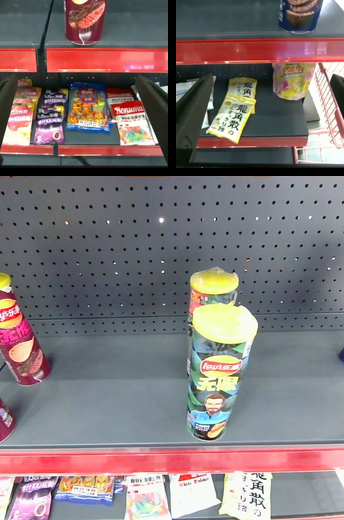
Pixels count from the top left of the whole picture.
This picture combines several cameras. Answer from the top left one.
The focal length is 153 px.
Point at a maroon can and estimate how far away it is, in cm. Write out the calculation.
Pixel: (85, 21)
Edges: (65, 22), (103, 22)
Size in the image = 103 − 65 = 38 px
Real size ≈ 6.1 cm
Depth = focal length × real size ÷ size in the image = 153 × 6.1 ÷ 38 = 24.6 cm
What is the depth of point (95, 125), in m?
0.582
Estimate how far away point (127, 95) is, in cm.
69.0
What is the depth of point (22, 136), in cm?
57.8
